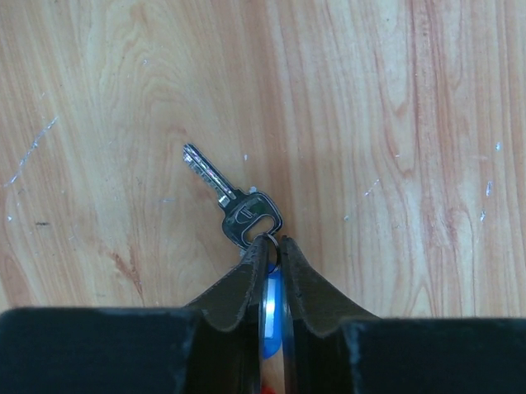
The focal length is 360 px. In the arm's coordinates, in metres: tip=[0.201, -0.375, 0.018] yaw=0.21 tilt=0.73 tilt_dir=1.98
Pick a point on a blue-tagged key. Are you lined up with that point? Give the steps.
Blue-tagged key: at (249, 216)
Spot straight below the gripper: (277, 239)
Error right in the image: about -0.012 m
Error up in the image: about 0.011 m
Image right, in the arm's axes = (cos(yaw), sin(yaw)) = (cos(0.21), sin(0.21)) = (0.978, 0.208)
Image up, in the arm's axes = (-sin(yaw), cos(yaw)) = (-0.208, 0.978)
Move = error right * image right + error up * image up = -0.012 * (0.978, 0.208) + 0.011 * (-0.208, 0.978) = (-0.014, 0.008) m
New position = tip + move = (0.201, -0.375) + (-0.014, 0.008) = (0.187, -0.367) m
Length of the move = sqrt((-0.014)^2 + 0.008^2) = 0.016 m
Lined up (within 0.02 m)? 0.016 < 0.02, so yes
